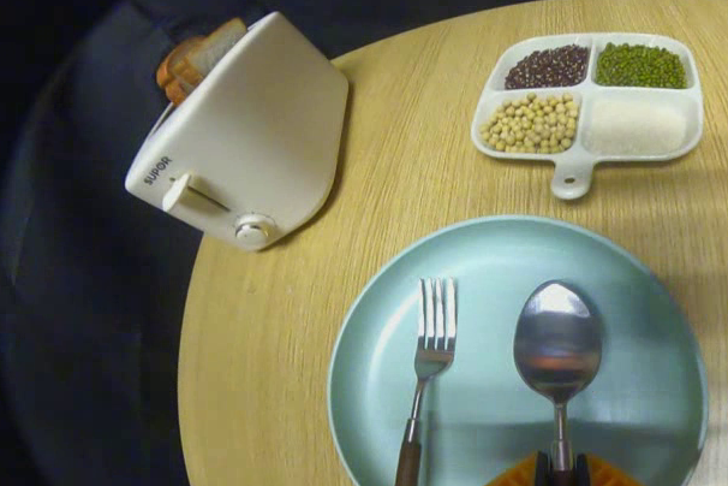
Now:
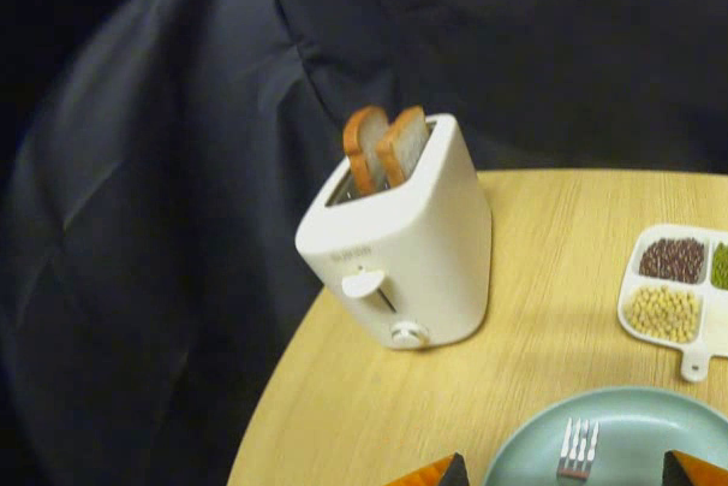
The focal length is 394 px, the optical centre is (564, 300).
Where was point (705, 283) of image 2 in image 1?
[586, 82]
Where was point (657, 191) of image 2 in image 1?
[537, 15]
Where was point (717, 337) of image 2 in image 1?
[605, 139]
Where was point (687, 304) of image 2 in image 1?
[562, 109]
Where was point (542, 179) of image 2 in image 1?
[408, 36]
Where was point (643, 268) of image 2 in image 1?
[508, 84]
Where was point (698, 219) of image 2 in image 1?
[584, 28]
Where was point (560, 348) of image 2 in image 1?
[414, 197]
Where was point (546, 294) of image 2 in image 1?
[400, 143]
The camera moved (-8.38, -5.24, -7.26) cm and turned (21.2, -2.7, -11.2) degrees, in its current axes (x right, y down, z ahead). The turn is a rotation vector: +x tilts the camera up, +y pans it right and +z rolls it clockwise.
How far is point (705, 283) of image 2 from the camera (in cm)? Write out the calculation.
Match in image 1: (586, 82)
Lens distortion: too large to triangulate
Depth by eye ≈ 36.6 cm
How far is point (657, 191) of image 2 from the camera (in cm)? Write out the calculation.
Match in image 1: (537, 15)
Lens distortion: too large to triangulate
Depth by eye ≈ 51.9 cm
